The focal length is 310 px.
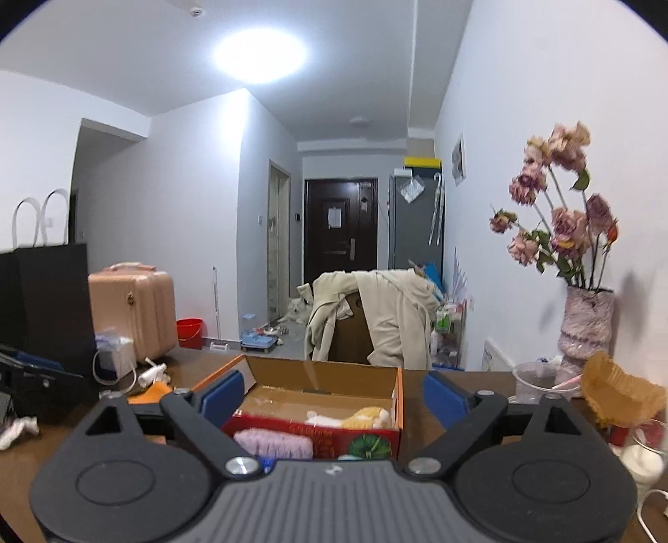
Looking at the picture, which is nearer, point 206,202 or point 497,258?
point 497,258

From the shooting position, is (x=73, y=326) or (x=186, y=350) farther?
(x=186, y=350)

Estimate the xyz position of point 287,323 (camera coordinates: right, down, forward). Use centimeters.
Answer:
(-65.4, 29.2, 410.4)

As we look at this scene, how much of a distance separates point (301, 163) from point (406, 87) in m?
2.498

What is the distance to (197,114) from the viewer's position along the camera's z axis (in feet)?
8.866

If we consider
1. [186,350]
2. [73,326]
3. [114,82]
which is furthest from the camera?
[114,82]

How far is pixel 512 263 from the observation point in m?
1.178

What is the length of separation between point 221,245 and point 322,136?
2.544m

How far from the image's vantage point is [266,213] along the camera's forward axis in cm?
356.0

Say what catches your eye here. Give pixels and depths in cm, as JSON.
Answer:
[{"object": "red box", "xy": [317, 438], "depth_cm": 38.4}]

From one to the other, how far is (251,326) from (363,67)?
2900 mm

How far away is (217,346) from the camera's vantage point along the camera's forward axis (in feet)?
9.950

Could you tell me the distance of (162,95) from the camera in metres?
2.376

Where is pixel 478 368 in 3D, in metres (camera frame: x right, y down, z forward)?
(0.804, 0.376, 1.599)

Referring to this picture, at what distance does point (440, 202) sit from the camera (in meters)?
2.893

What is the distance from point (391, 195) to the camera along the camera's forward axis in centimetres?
300.1

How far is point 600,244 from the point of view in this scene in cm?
49.2

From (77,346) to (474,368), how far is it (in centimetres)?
184.7
